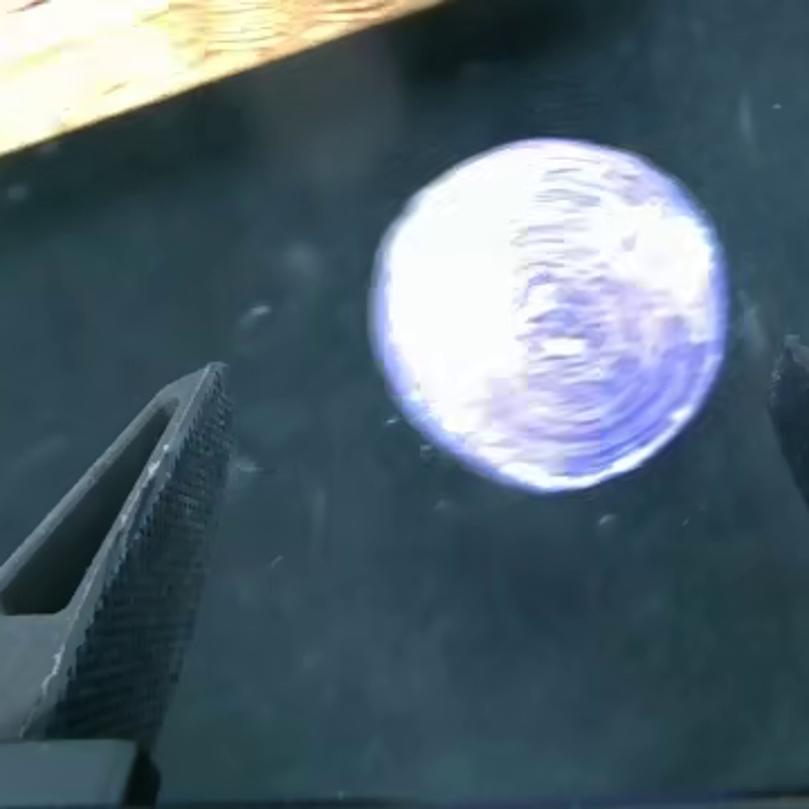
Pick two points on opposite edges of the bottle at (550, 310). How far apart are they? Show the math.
Real span ≈ 6.2 cm
Edge pixels: (550, 140), (550, 491)
Apparent span = 491 - 140 = 351 px
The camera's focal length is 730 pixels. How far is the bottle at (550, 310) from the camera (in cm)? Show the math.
Distance = focal length · real span / apparent span = 730 · 6.2 / 351 = 12.9 cm
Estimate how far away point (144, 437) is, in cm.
9.9
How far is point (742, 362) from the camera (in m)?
0.256
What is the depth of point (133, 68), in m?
0.191
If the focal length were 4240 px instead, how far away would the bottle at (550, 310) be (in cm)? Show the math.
Distance = focal length · real span / apparent span = 4240 · 6.2 / 351 = 74.9 cm
